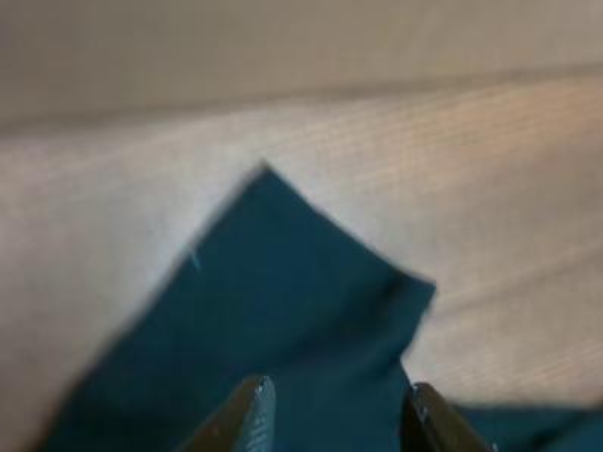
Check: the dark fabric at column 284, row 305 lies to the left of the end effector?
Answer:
yep
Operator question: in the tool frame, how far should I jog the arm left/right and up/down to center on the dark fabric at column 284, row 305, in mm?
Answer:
left: 34 millimetres; down: 105 millimetres
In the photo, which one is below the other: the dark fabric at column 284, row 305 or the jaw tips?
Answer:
the jaw tips
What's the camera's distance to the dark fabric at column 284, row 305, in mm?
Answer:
~303 millimetres
